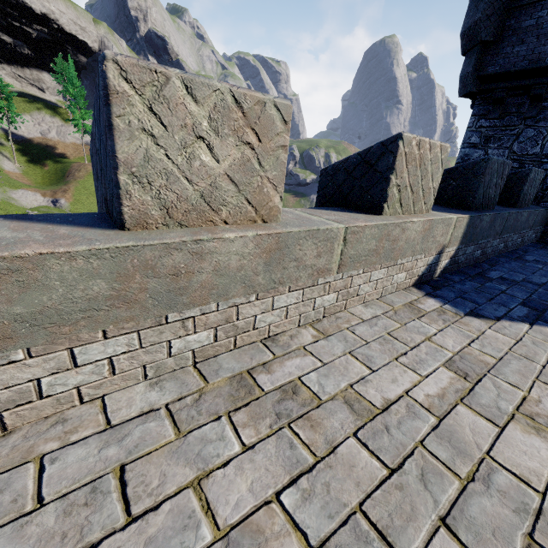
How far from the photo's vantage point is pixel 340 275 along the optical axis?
3004 millimetres

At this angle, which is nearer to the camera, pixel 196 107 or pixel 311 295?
pixel 196 107

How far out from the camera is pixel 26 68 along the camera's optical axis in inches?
2323

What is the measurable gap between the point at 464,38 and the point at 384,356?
1281cm

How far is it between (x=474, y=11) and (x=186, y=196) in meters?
12.9

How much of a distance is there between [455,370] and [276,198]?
7.44ft

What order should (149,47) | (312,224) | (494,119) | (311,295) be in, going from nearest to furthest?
(312,224), (311,295), (494,119), (149,47)

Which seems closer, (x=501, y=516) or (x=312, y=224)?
(x=501, y=516)

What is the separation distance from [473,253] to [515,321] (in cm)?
242

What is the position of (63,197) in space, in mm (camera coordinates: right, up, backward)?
(-33109, 12070, -43156)

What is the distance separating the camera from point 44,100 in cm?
6166

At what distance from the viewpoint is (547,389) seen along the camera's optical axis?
2.37 meters

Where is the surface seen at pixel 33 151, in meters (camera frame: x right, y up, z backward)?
(-45.01, 23.02, -51.34)

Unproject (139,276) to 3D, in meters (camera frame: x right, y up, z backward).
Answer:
(-0.83, -0.01, -1.71)

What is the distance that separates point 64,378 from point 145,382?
1.64 ft

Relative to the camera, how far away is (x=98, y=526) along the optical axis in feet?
4.00

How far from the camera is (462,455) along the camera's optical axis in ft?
5.65

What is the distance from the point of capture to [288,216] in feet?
9.53

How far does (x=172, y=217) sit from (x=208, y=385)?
4.15 ft

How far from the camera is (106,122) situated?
1589mm

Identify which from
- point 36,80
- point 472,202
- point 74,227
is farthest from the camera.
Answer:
point 36,80

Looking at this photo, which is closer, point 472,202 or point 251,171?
point 251,171

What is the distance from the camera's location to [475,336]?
10.1ft
